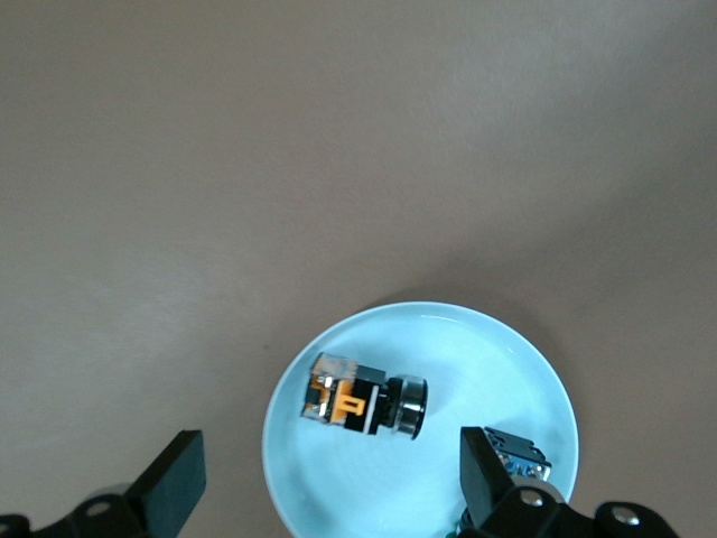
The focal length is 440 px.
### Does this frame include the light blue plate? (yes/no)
Yes.

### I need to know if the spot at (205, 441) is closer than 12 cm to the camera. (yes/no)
No.

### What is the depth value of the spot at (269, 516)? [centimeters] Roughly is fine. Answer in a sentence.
It's about 28 cm away.

